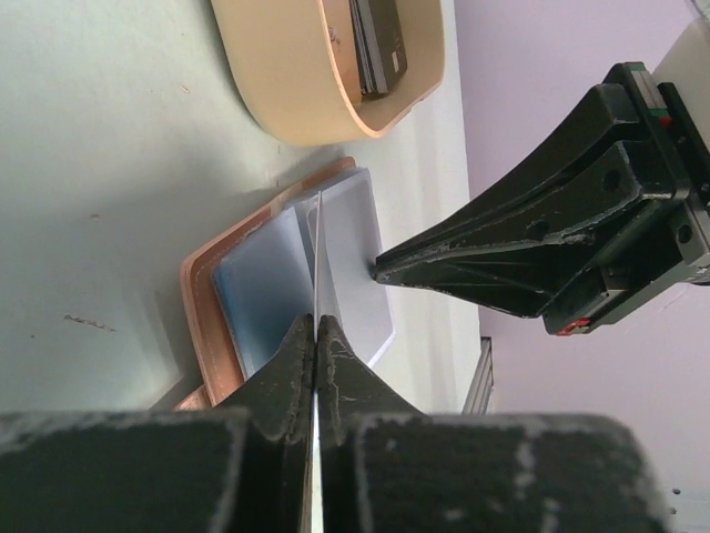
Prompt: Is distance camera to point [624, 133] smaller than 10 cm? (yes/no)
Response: No

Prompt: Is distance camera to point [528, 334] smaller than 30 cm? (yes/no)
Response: No

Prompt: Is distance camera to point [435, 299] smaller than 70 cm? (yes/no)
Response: Yes

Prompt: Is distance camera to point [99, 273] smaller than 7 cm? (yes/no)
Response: No

